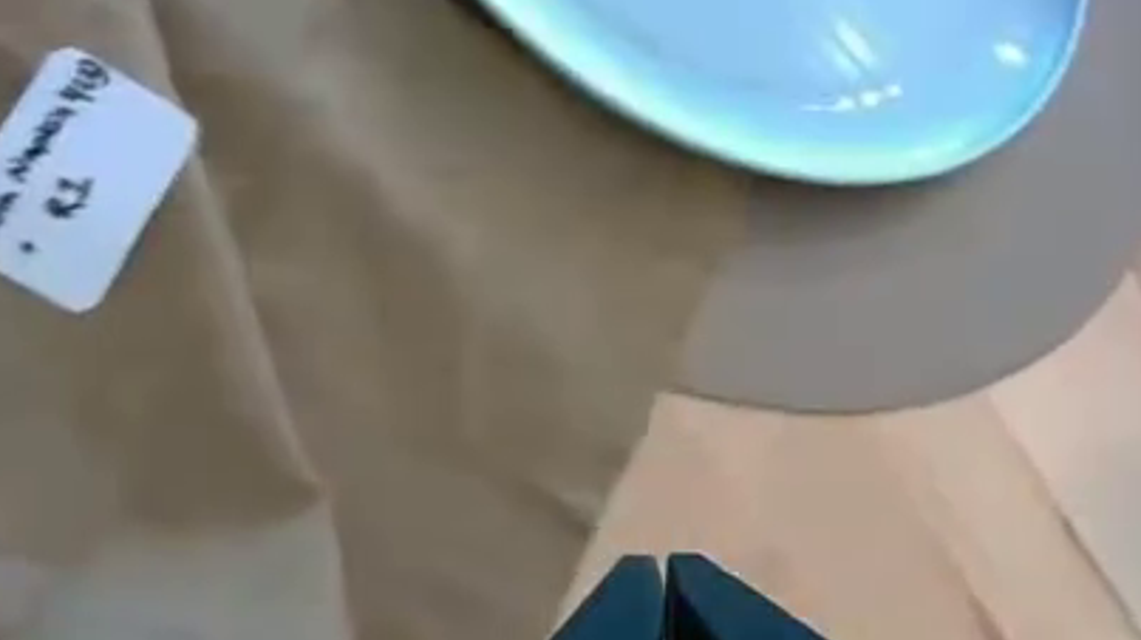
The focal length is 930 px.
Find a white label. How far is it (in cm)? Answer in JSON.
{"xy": [69, 179], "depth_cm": 20.9}
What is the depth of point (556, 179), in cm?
25.4
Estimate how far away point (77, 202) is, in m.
0.208
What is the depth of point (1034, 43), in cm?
31.3
